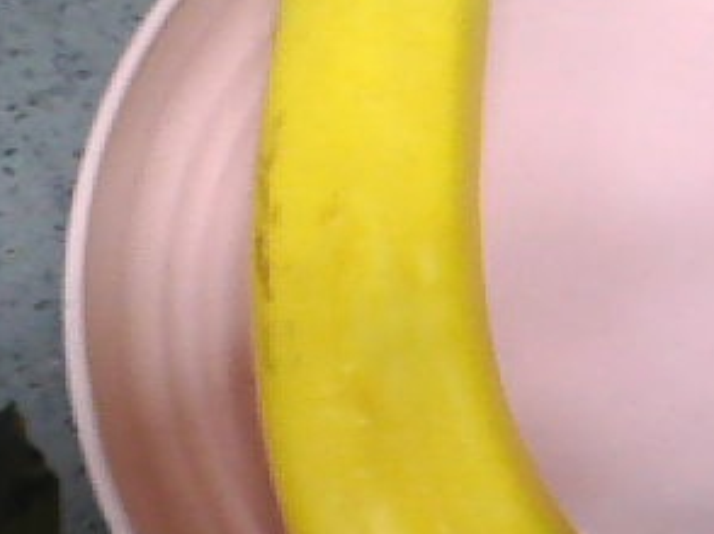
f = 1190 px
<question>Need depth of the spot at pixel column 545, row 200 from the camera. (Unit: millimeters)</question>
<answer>230 mm</answer>
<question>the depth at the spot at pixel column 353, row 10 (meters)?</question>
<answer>0.194 m</answer>
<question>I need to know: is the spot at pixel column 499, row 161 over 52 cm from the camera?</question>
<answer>no</answer>
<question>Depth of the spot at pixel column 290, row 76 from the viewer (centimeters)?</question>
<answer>19.6 cm</answer>
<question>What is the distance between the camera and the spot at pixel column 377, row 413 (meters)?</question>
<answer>0.174 m</answer>
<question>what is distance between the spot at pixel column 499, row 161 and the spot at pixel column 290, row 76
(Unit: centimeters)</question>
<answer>5.4 cm</answer>
